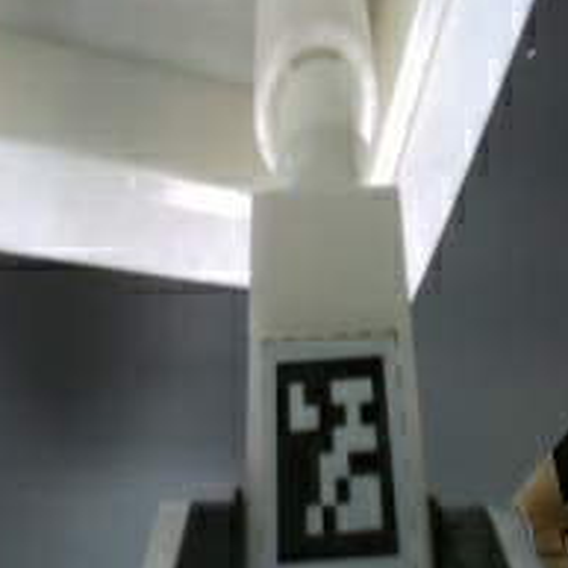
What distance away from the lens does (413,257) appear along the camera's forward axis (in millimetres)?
153

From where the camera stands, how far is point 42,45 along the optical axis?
0.461ft

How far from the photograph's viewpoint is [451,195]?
5.46 inches

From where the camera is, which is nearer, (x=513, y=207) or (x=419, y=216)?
(x=419, y=216)

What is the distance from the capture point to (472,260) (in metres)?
0.201

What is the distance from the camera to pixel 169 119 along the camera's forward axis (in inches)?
5.50

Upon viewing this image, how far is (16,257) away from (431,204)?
6.38 inches

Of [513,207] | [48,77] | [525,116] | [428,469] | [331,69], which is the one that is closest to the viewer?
[331,69]

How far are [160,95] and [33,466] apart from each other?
7.63 inches

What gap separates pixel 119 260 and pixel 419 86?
0.311ft

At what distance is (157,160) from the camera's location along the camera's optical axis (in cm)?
13.3

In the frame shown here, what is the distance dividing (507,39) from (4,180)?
0.135 metres

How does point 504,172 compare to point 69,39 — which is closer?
point 69,39

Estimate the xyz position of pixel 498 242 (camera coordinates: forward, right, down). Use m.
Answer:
(0.196, 0.092, -0.010)

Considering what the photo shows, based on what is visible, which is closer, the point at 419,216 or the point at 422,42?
the point at 422,42

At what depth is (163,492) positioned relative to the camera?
29.9 cm

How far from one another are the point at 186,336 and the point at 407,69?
0.137 m

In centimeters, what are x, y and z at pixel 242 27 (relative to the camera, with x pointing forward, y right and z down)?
(14.1, -1.2, -4.3)

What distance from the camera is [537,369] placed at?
24.5 cm

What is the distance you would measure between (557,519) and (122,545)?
2.407 m

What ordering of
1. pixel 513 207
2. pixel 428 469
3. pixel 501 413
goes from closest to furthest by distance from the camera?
pixel 513 207 → pixel 501 413 → pixel 428 469

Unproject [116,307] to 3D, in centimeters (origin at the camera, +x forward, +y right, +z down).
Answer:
(21.0, -7.4, 0.6)

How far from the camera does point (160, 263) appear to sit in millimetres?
150
